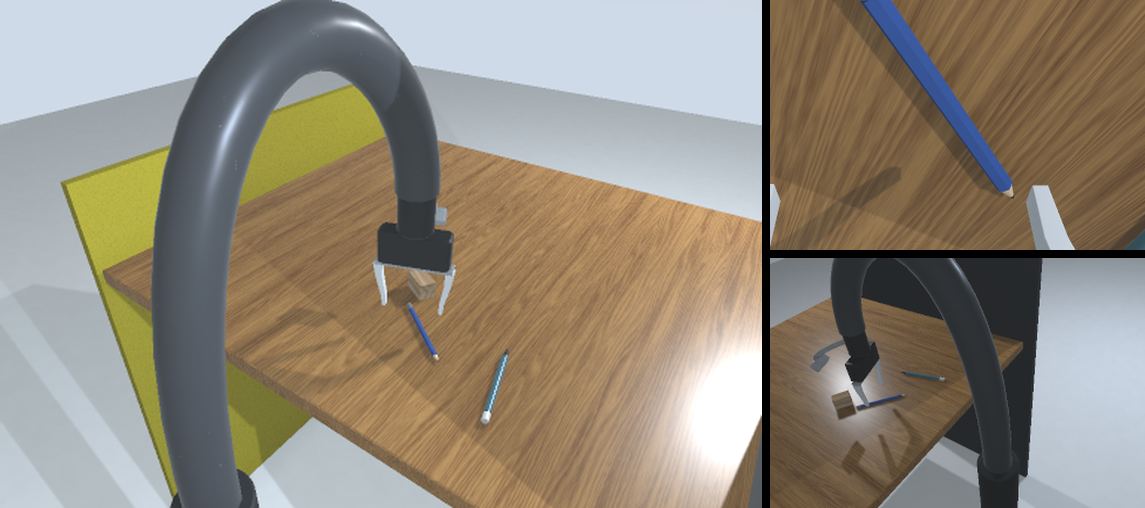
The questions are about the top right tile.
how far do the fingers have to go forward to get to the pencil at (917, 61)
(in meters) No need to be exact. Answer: 0.04
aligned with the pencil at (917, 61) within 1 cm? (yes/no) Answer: No
